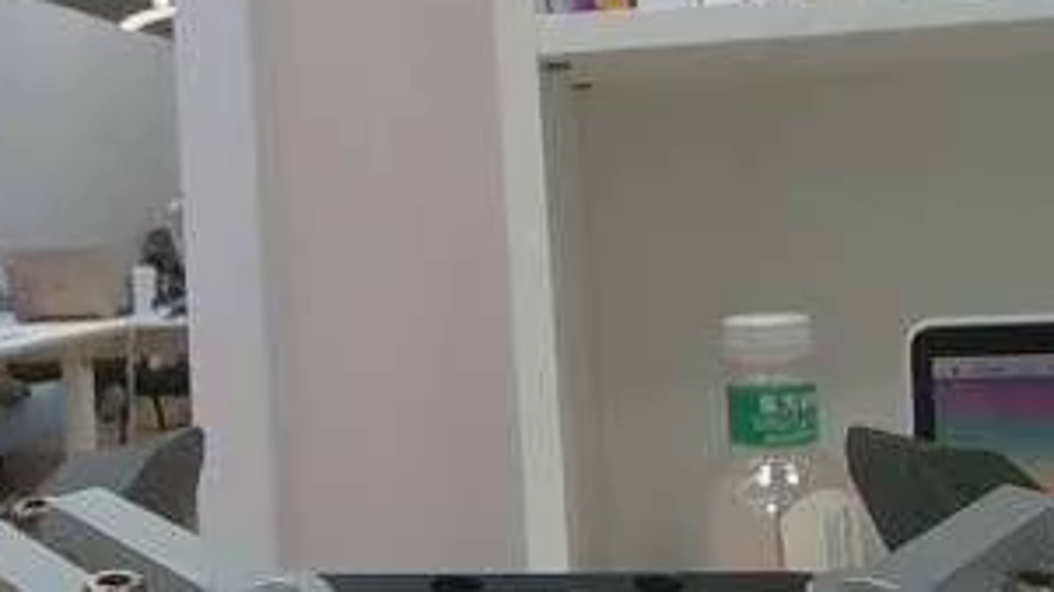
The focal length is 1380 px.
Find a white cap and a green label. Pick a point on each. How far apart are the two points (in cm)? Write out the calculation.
White cap: pixel (775, 338), depth ≈ 61.9 cm
Green label: pixel (775, 415), depth ≈ 61.4 cm
Gap across the image ≈ 3.4 cm
Depth gap = 61.9 - 61.4 = 0.5 cm
Straight-line distance = √(gap across the image² + depth gap²) = √(3.4² + 0.5²) = 3.4 cm
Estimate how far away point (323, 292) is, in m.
0.893
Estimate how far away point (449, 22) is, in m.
0.883
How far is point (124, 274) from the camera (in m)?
4.536
